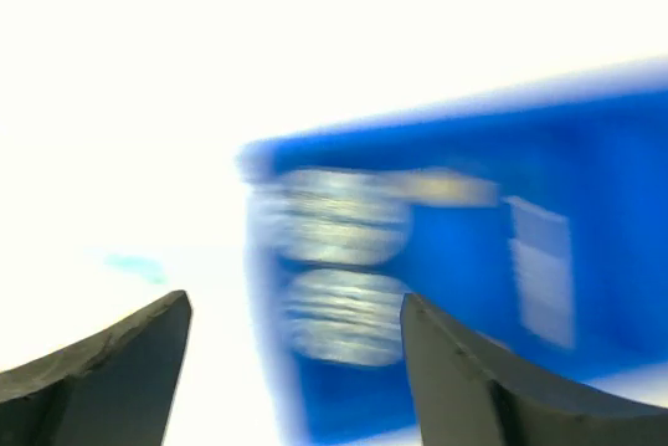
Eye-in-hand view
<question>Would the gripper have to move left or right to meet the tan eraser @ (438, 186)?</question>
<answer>Right.</answer>
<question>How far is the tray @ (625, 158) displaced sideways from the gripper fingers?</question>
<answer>Right: 256 mm.</answer>
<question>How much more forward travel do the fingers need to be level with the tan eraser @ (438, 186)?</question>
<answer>Approx. 190 mm.</answer>
